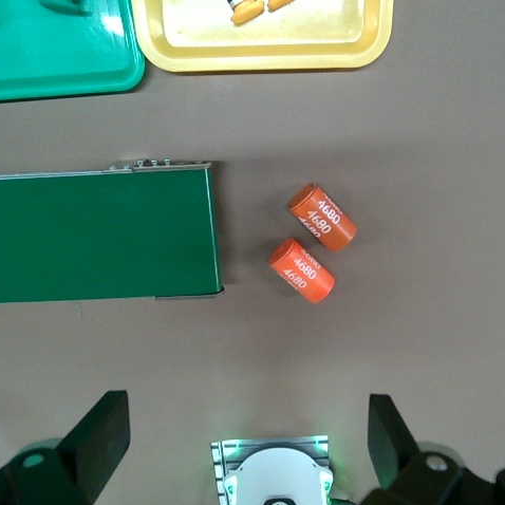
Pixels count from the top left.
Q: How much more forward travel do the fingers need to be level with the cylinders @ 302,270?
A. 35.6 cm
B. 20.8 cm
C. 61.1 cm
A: A.
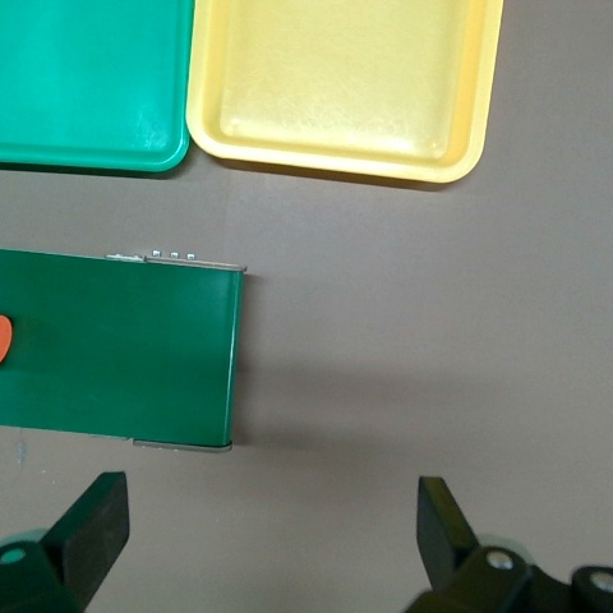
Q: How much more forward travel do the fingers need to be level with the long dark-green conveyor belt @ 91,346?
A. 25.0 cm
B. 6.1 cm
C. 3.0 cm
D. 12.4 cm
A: A.
